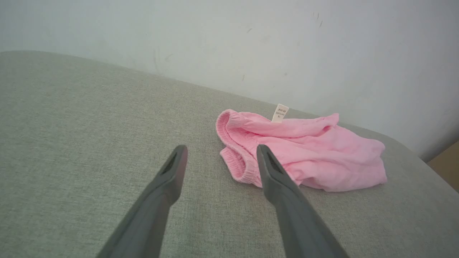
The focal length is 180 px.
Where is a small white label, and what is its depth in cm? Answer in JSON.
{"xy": [281, 110], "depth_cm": 24.2}
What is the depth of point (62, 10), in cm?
42.1
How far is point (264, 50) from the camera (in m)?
0.506
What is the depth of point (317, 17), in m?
0.454
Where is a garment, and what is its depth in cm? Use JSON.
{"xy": [330, 160], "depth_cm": 22.1}
